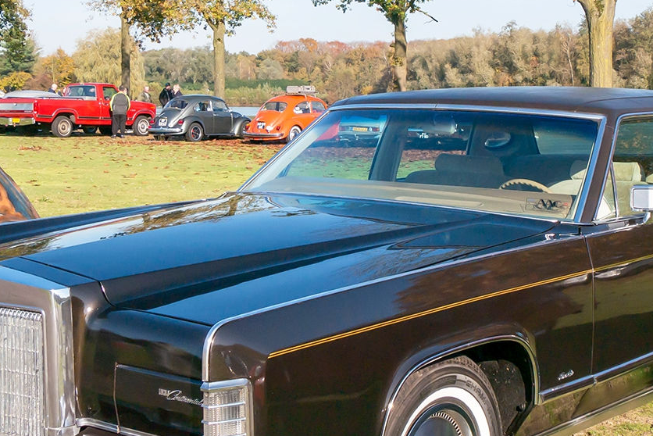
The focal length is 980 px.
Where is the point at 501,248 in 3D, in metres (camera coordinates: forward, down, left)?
(3.70, 0.12, -0.66)

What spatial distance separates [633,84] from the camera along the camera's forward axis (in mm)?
48352

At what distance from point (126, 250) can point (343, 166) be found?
1593 mm

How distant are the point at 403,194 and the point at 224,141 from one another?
25567 millimetres

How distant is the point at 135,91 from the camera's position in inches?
2035

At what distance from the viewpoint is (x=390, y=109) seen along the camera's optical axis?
4.99 metres

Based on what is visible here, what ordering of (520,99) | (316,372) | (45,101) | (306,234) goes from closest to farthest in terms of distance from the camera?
(316,372) → (306,234) → (520,99) → (45,101)

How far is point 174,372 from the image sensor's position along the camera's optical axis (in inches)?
109

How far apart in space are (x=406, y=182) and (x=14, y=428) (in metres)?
2.23

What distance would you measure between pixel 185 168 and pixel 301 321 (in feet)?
55.8

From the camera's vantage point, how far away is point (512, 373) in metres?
3.66

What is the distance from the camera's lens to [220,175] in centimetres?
1818

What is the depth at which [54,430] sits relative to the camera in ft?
9.83

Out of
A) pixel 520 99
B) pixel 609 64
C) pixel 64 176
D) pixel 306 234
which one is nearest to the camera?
pixel 306 234

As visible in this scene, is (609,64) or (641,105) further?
(609,64)

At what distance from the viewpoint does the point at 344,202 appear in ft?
14.8

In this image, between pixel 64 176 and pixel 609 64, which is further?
pixel 609 64

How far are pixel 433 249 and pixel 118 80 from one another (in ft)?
234

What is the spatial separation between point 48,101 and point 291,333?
28582 millimetres

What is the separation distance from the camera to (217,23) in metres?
35.6

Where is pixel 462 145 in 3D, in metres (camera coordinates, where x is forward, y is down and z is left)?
(4.59, -0.34, -0.64)

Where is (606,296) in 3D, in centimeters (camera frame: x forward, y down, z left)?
(394, 32, -113)

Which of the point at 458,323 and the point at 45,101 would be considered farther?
the point at 45,101
